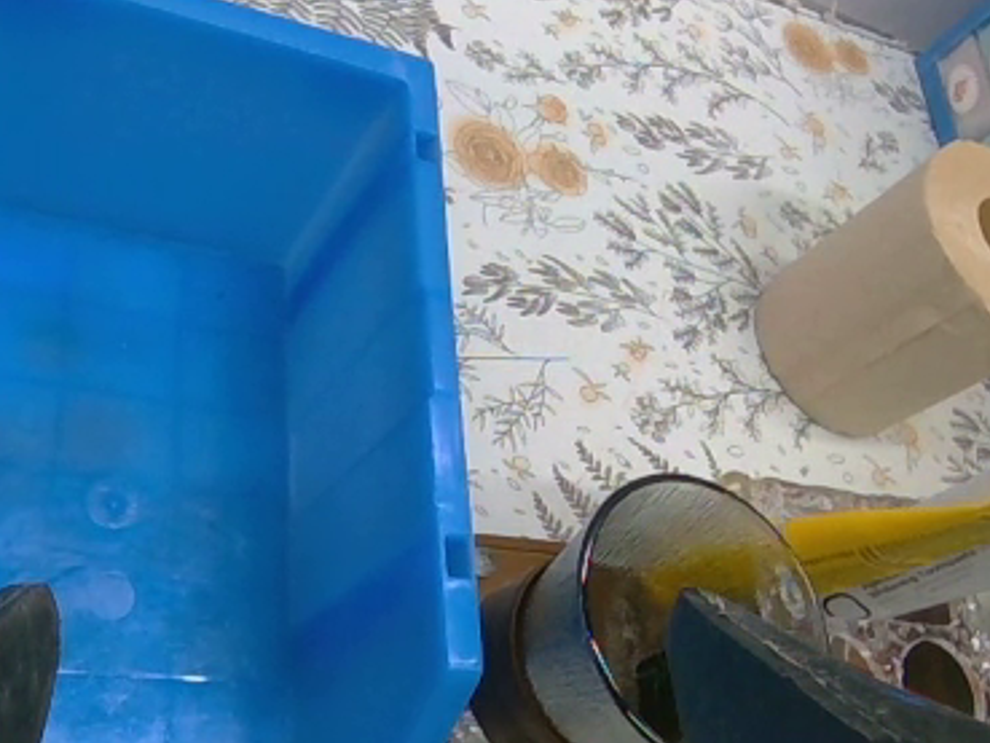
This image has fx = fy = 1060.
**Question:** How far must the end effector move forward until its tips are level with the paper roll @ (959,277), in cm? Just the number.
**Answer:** 27.0

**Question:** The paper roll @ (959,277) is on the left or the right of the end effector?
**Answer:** right

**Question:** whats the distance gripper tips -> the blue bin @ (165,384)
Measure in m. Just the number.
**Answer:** 0.251

